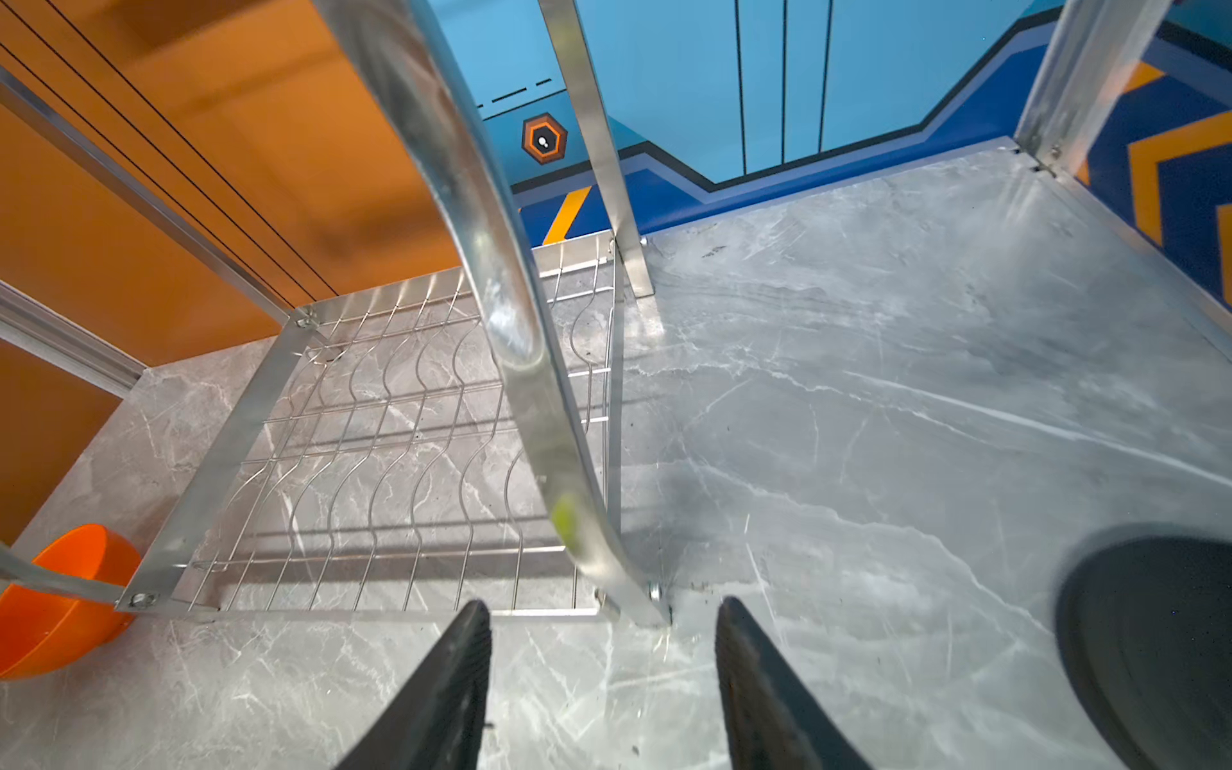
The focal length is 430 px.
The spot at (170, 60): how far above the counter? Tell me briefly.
Its height is 267 mm.
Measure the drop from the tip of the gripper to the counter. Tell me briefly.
The drop is 188 mm.
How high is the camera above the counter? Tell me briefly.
It's 289 mm up.
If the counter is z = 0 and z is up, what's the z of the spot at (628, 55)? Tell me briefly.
It's 150 mm up.
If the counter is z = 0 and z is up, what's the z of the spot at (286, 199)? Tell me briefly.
Its height is 138 mm.
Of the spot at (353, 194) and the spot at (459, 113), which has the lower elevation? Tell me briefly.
It's the spot at (353, 194).
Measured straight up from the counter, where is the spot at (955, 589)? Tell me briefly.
Its height is 0 mm.
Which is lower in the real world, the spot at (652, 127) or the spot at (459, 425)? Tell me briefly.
The spot at (459, 425) is lower.
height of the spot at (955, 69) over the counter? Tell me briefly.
Its height is 55 mm.
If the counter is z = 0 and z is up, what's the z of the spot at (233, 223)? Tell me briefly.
It's 134 mm up.
